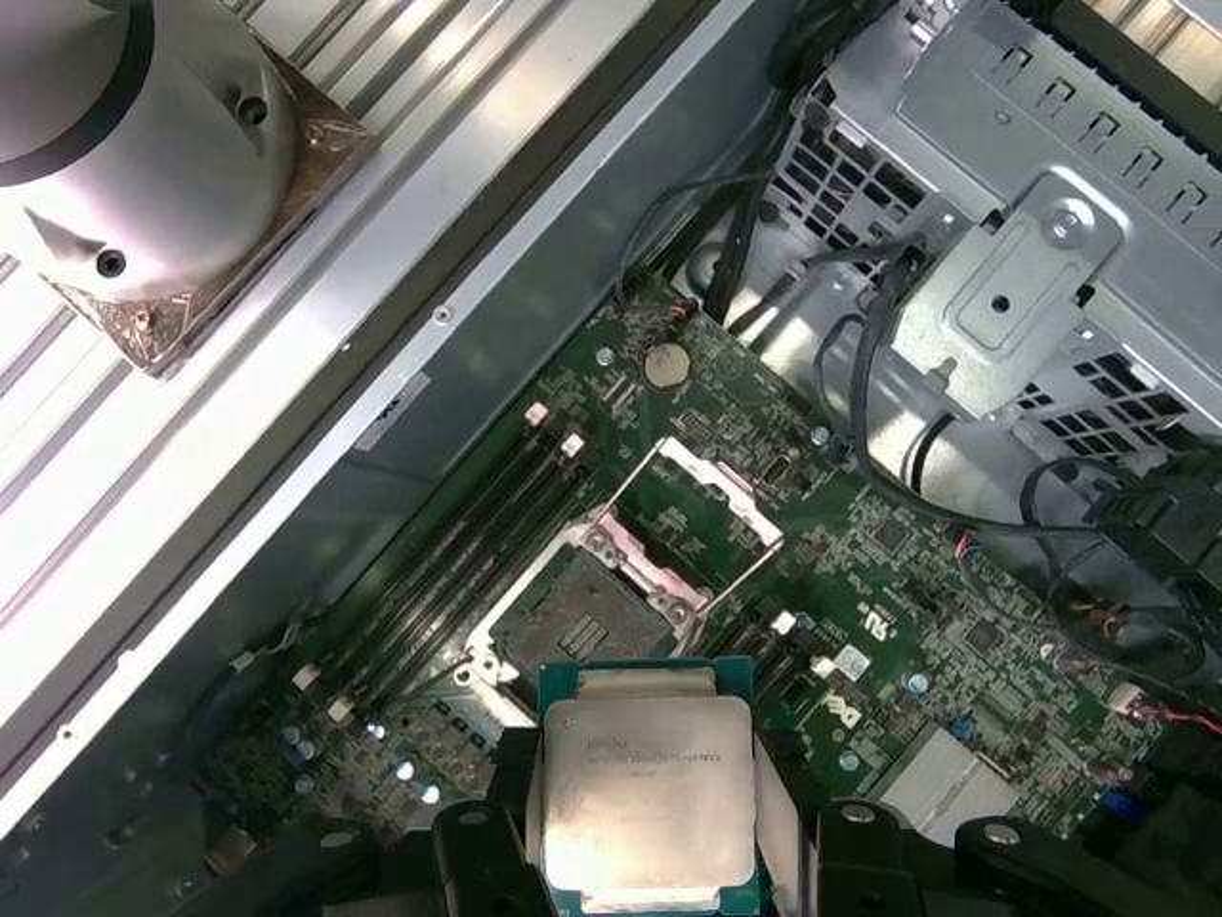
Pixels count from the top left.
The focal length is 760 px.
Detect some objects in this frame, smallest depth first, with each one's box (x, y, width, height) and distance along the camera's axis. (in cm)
- metal CPU socket: [542, 695, 214, 209]; 15.2 cm
- black cable: [170, 653, 103, 105]; 29.8 cm
- black cable: [1020, 457, 118, 126]; 31.7 cm
- black cable: [1044, 567, 136, 128]; 31.8 cm
- black cable: [957, 552, 99, 80]; 32.8 cm
- green motherboard: [199, 287, 958, 550]; 33.4 cm
- black cable: [811, 313, 54, 123]; 33.6 cm
- black cable: [909, 413, 46, 82]; 33.6 cm
- black cable: [727, 243, 180, 93]; 35.4 cm

